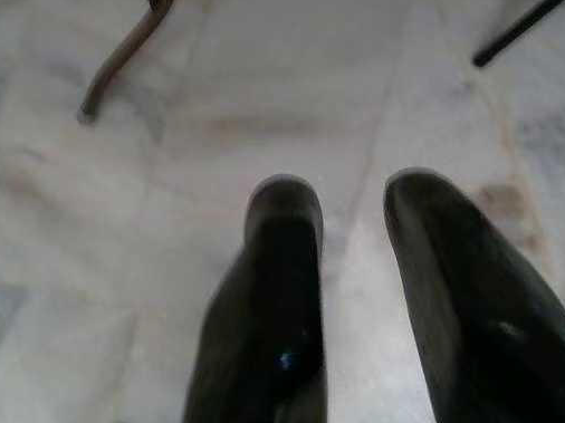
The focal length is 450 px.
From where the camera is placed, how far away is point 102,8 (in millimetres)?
824

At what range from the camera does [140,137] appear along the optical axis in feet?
2.407

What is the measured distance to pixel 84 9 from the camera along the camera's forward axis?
0.832 m

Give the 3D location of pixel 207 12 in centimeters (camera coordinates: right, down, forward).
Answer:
(-13.1, -34.8, 78.5)

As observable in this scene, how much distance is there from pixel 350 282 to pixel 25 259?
500mm

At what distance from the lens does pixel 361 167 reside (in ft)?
2.273

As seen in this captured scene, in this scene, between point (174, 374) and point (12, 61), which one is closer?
point (174, 374)

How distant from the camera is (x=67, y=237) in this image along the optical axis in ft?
2.340

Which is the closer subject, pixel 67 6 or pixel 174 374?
pixel 174 374

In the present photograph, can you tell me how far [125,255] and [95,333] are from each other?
0.399ft

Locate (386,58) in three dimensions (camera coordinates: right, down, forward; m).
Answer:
(0.174, -0.253, 0.726)

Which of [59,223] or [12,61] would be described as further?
[12,61]

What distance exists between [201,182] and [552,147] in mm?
556

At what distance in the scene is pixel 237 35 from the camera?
768 mm

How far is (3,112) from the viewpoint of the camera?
783 millimetres

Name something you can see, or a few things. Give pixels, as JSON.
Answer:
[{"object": "pale marble floor", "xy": [288, 86]}]

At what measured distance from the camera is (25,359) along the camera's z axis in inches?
27.02

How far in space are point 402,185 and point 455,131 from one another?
0.663 metres
